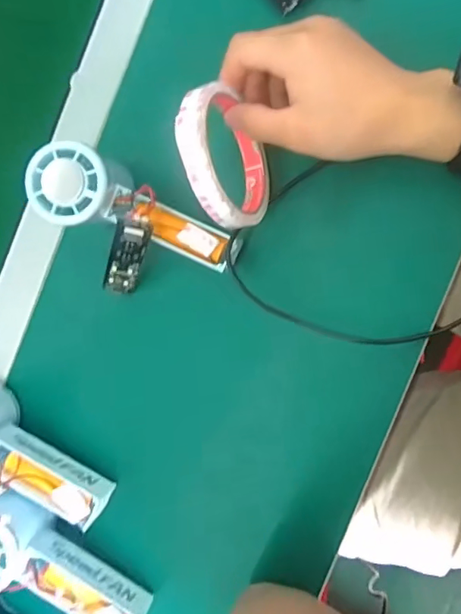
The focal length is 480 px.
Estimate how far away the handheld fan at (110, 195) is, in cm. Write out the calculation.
Opposite edges: (23, 179), (229, 236)
Actual size: about 14.9 cm
Size in the image = sqrt((229 - 23)^2 + (236 - 179)^2) = 214 px
Depth = focal length * actual size / size in the image = 480 * 14.9 / 214 = 33.4 cm
